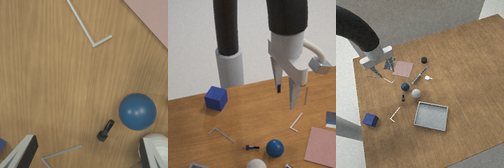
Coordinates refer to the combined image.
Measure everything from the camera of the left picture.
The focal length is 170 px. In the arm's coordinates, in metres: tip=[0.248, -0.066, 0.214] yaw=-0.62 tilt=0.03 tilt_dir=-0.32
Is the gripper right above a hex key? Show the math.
Hex key: at (85, 28)
Where the gripper would land: (95, 65)
Offset right in the image: about -0.009 m
Offset up in the image: about 0.040 m
Image right, in the arm's axes = (cos(yaw), sin(yaw)) = (cos(-0.62), sin(-0.62)) = (0.814, -0.581)
Image up, in the arm's axes = (-sin(yaw), cos(yaw)) = (0.581, 0.814)
Move = offset right * image right + offset up * image up = -0.009 * (0.814, -0.581) + 0.040 * (0.581, 0.814) = (0.016, 0.038) m
Goal = tip + move = (0.248, -0.066) + (0.016, 0.038) = (0.264, -0.028) m
Length of the move = sqrt(0.016^2 + 0.038^2) = 0.041 m
Lined up (within 0.02 m)? 0.041 >= 0.02, so no
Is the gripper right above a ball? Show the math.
Ball: at (137, 111)
Where the gripper would land: (95, 65)
Offset right in the image: about 0.043 m
Offset up in the image: about -0.037 m
Image right, in the arm's axes = (cos(yaw), sin(yaw)) = (cos(-0.62), sin(-0.62)) = (0.814, -0.581)
Image up, in the arm's axes = (-sin(yaw), cos(yaw)) = (0.581, 0.814)
Move = offset right * image right + offset up * image up = 0.043 * (0.814, -0.581) + (-0.037) * (0.581, 0.814) = (0.014, -0.055) m
Goal = tip + move = (0.248, -0.066) + (0.014, -0.055) = (0.262, -0.121) m
Length of the move = sqrt(0.014^2 + (-0.055)^2) = 0.057 m
Lined up (within 0.02 m)? 0.057 >= 0.02, so no
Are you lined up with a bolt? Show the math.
Bolt: at (104, 133)
Where the gripper would land: (95, 65)
Offset right in the image: about 0.010 m
Offset up in the image: about -0.093 m
Image right, in the arm's axes = (cos(yaw), sin(yaw)) = (cos(-0.62), sin(-0.62)) = (0.814, -0.581)
Image up, in the arm's axes = (-sin(yaw), cos(yaw)) = (0.581, 0.814)
Move = offset right * image right + offset up * image up = 0.010 * (0.814, -0.581) + (-0.093) * (0.581, 0.814) = (-0.046, -0.082) m
Goal = tip + move = (0.248, -0.066) + (-0.046, -0.082) = (0.202, -0.148) m
Length of the move = sqrt((-0.046)^2 + (-0.082)^2) = 0.094 m
Lined up (within 0.02 m)? 0.094 >= 0.02, so no
